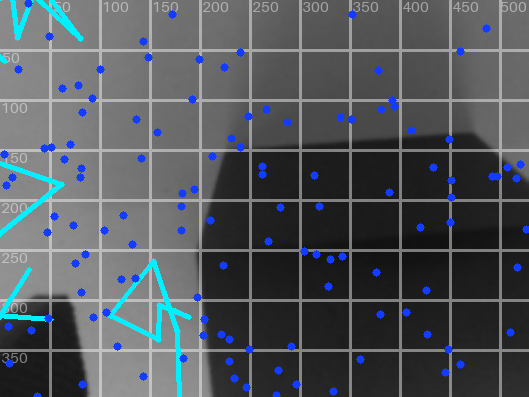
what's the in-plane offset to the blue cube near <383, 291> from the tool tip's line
0.004 metres right / 0.014 metres up
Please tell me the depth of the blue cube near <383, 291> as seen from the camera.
0.110 metres
